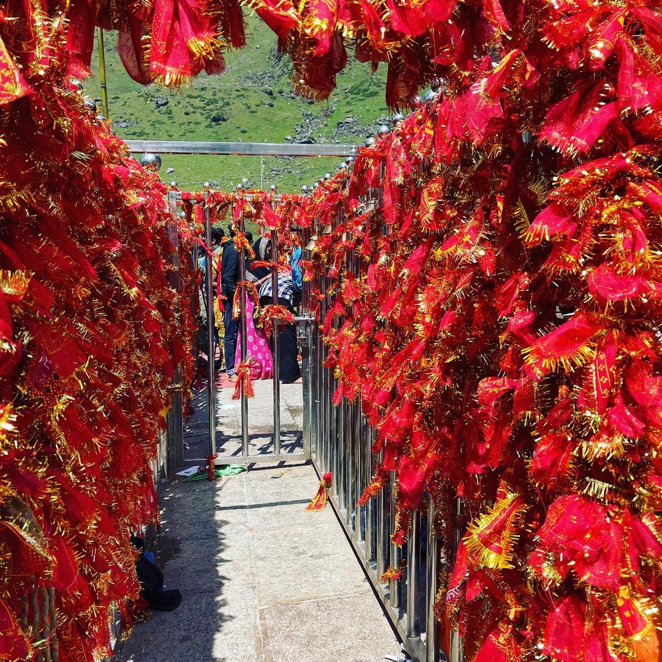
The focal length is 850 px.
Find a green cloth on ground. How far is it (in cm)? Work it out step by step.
Position in the image: (216, 472)
Edge pixels: (182, 479), (245, 466)
Size in pixels = sqrt((245 - 182)^2 + (479 - 466)^2) = 64 px
Real size ≈ 35.9 cm
Depth = focal length * real size / size in pixels = 850 * 35.9 / 64 = 476.8 cm
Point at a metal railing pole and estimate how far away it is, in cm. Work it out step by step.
Position in the image: (176, 379)
Edge pixels: (171, 194), (176, 466)
Size in pixels = sqrt((176 - 171)^2 + (466 - 194)^2) = 272 px
Real size ≈ 150.4 cm
Depth = focal length * real size / size in pixels = 850 * 150.4 / 272 = 470.0 cm
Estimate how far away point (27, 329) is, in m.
2.369
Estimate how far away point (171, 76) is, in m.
2.328
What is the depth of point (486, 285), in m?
2.578
